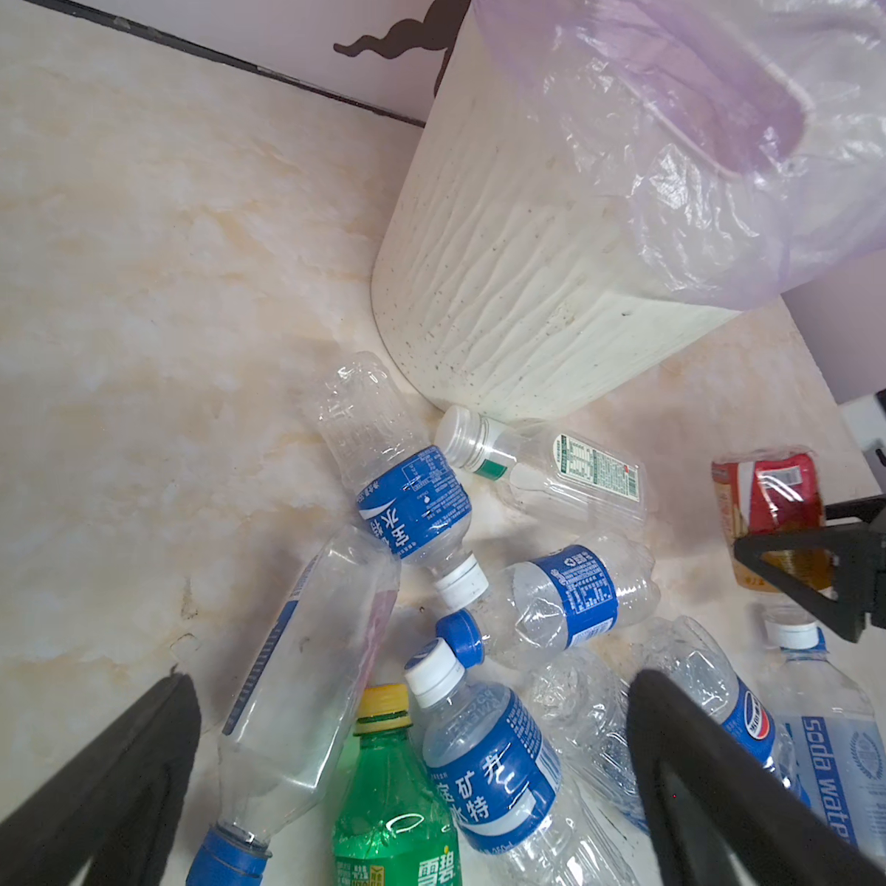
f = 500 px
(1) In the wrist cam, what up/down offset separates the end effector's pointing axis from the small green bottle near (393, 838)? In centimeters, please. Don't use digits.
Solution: down by eighteen centimetres
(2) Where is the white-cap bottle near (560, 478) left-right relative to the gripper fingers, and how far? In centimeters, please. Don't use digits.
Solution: right by eleven centimetres
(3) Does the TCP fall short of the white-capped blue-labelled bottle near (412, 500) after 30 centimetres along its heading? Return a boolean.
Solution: false
